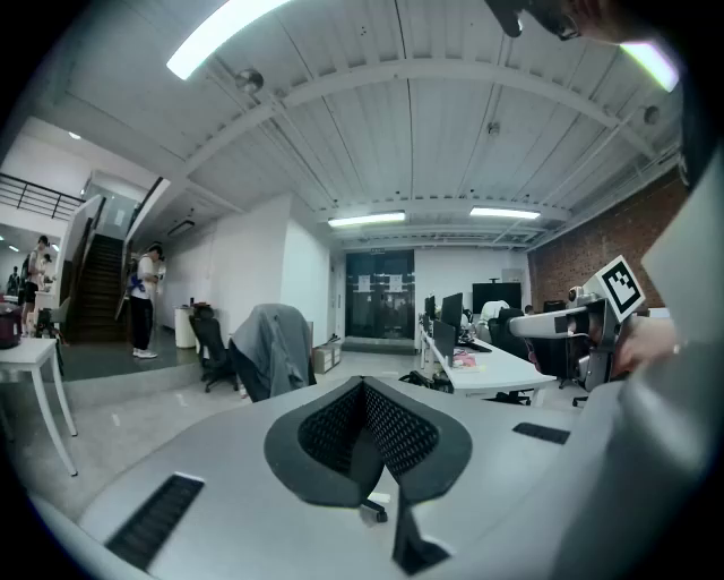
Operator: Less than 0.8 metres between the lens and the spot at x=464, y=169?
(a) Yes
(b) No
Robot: (b)
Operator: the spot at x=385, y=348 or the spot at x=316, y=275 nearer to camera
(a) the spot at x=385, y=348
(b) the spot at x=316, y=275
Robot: (b)
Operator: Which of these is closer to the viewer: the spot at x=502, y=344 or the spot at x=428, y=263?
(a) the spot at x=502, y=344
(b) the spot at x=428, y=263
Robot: (a)
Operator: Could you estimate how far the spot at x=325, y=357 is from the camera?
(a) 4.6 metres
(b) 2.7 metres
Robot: (b)
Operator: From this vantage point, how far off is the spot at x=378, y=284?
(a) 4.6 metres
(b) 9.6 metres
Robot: (a)
